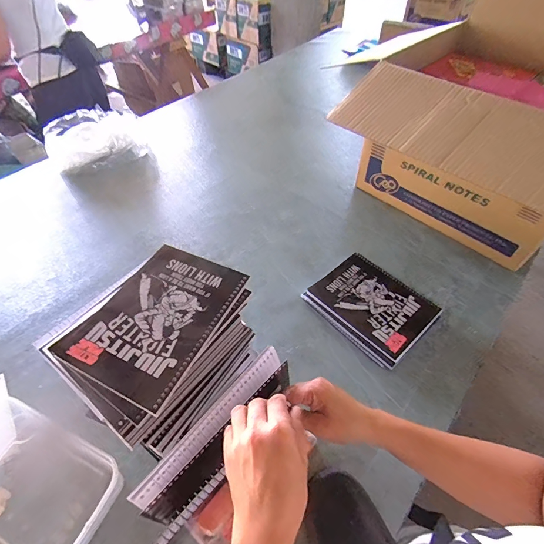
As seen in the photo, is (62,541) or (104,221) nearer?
(62,541)

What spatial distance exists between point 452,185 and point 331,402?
534 millimetres

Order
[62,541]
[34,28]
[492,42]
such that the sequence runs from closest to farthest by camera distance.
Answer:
1. [62,541]
2. [492,42]
3. [34,28]

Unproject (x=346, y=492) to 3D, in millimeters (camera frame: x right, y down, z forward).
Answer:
(97, 284, 432)

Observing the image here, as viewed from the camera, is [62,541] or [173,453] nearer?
[173,453]

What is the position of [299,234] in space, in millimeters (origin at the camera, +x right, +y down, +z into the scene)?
(64, -86, 766)

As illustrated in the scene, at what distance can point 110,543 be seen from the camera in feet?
1.408

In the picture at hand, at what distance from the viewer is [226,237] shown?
76.4 centimetres

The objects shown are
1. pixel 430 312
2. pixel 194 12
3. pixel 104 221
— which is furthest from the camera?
pixel 194 12

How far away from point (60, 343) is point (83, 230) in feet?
1.635

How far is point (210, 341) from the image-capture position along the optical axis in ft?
1.298

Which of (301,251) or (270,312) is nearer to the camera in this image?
(270,312)

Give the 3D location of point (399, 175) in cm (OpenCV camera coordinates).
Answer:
(29.0, -21.9, 76.1)

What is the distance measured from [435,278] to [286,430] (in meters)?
0.527

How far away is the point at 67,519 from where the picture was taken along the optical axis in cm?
43.8

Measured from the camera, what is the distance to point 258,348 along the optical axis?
592 mm

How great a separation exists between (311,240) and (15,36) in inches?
60.45

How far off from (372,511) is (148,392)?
1.044ft

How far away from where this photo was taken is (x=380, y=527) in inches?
16.18

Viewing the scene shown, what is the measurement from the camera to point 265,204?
32.86 inches

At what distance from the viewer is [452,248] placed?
0.732 m

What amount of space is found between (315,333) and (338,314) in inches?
2.13

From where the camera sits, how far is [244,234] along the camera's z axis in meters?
0.773
